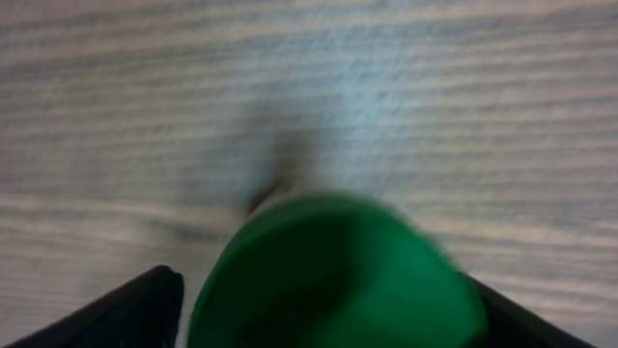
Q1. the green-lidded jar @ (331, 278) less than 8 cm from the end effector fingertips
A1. Yep.

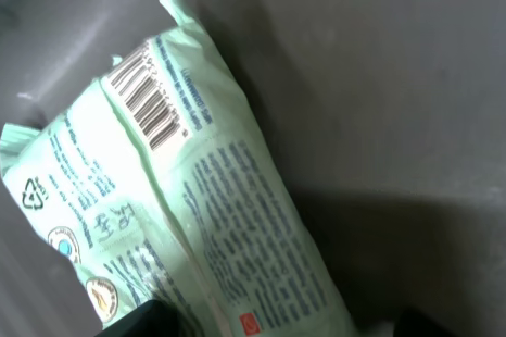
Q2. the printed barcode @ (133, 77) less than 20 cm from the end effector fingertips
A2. Yep.

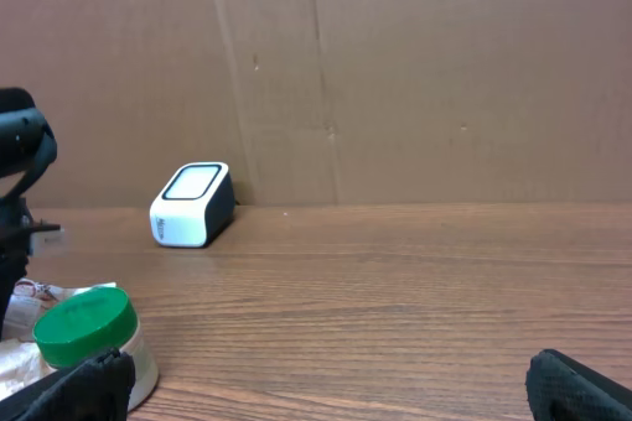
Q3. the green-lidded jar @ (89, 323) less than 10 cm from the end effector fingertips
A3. Nope.

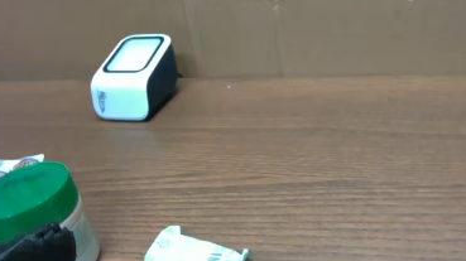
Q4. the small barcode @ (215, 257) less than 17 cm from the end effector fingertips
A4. Nope.

